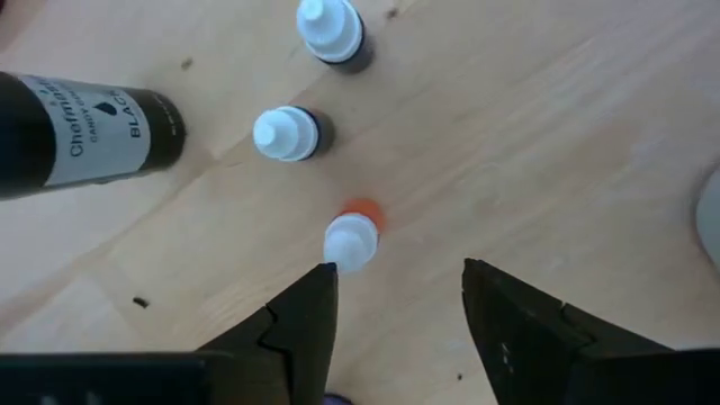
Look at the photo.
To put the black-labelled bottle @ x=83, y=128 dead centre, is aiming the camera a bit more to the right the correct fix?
no
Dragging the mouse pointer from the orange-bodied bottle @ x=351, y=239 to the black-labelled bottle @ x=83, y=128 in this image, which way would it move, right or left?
left
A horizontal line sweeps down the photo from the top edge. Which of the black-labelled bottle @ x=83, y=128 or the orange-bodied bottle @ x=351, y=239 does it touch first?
the black-labelled bottle
